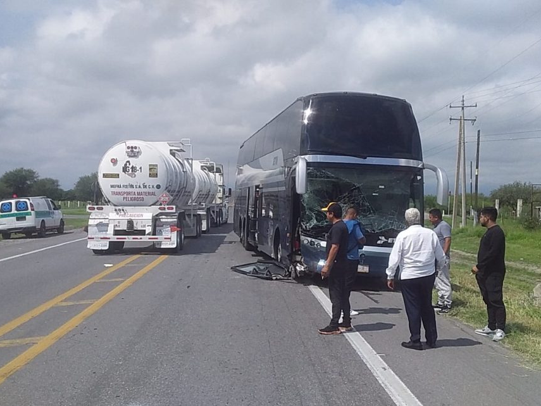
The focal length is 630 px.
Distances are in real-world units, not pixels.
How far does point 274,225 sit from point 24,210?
1937cm

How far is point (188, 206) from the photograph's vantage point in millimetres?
26152

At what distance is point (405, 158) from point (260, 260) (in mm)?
7050

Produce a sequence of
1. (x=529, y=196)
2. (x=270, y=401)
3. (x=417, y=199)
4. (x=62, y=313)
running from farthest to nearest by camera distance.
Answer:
(x=529, y=196)
(x=417, y=199)
(x=62, y=313)
(x=270, y=401)

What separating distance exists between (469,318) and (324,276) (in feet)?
9.91

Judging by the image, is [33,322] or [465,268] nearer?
[33,322]

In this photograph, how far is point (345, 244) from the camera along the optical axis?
8782 mm

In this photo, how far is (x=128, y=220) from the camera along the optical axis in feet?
65.6

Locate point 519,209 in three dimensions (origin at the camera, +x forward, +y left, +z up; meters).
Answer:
(44.23, -17.22, -0.44)

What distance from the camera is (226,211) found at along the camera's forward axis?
48.6 metres

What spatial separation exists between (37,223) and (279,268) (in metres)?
19.2

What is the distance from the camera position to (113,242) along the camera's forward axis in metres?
20.8

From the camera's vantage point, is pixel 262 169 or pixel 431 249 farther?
pixel 262 169

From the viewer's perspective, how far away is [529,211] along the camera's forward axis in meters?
40.0

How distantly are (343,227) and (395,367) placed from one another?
7.45 ft

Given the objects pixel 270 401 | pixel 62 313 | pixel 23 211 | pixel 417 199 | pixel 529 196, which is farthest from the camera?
pixel 529 196

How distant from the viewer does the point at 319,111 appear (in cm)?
1354

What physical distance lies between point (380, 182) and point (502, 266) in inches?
191

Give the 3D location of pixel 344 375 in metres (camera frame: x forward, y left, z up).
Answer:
(6.69, -0.78, -1.82)

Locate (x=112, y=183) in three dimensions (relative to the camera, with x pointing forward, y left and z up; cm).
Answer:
(2024, 506, 61)

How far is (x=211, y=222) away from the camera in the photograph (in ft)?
124

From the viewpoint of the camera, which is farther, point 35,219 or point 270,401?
point 35,219

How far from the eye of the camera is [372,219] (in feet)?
43.2
